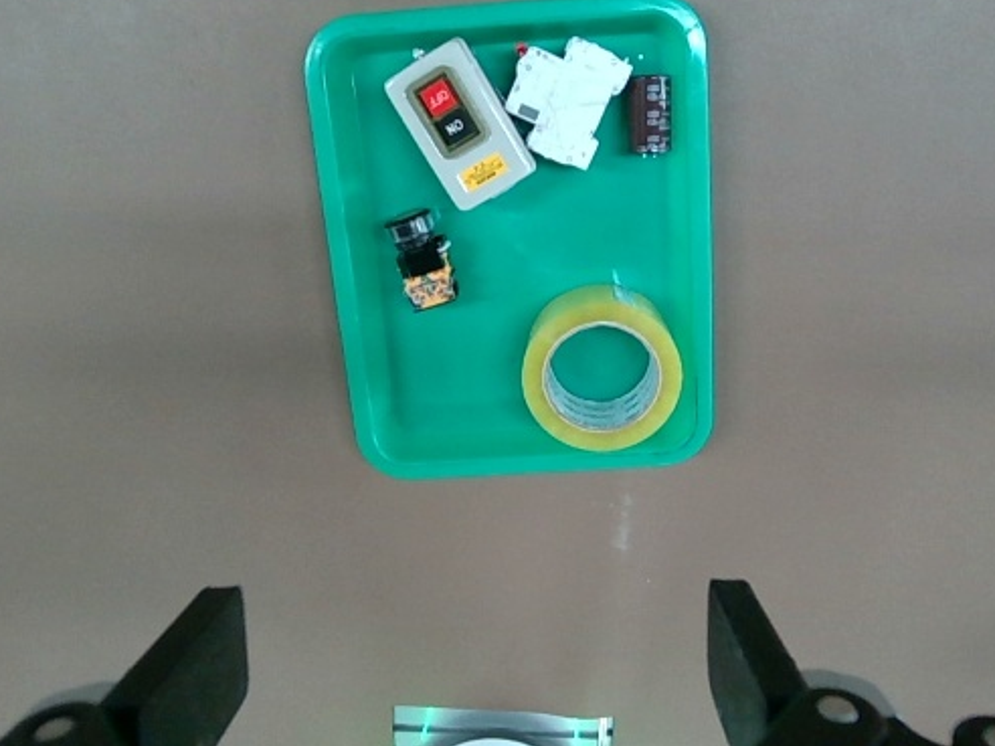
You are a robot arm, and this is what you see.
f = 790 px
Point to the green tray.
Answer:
(486, 393)
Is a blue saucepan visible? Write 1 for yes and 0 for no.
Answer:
0
